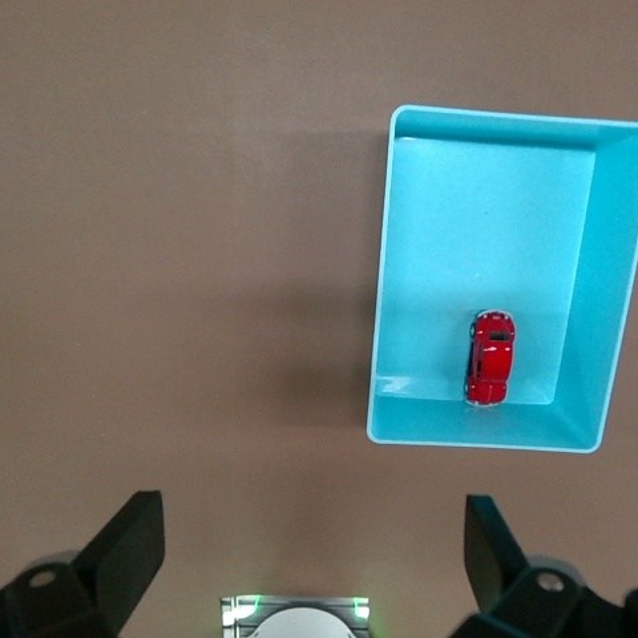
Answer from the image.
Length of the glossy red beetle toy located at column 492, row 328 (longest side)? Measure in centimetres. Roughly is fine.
That's around 11 centimetres.
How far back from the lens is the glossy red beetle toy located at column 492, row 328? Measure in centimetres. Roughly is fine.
That's 56 centimetres.
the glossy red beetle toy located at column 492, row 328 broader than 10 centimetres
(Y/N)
N.
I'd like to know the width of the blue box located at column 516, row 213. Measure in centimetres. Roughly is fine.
Maybe 25 centimetres.
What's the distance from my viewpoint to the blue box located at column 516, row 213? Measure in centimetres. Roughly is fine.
Around 57 centimetres.
